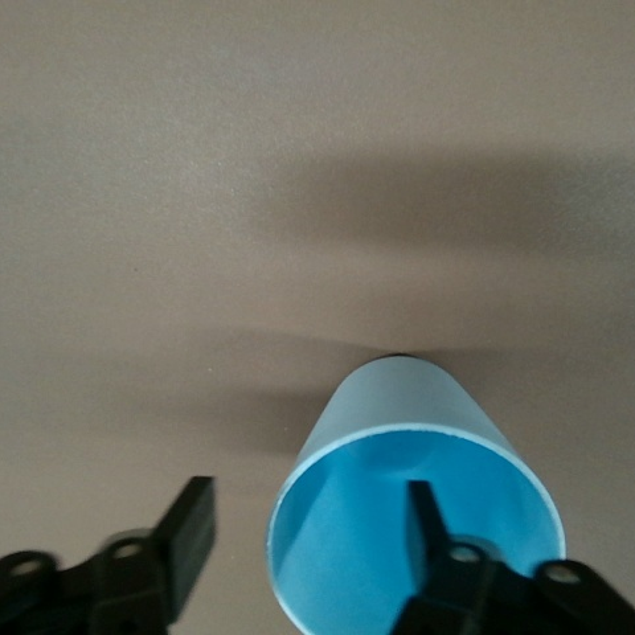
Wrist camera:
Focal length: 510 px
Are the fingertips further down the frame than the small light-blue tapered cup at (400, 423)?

Yes

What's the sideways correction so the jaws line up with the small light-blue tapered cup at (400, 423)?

Right: 2.5 cm

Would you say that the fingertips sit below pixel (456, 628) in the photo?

No

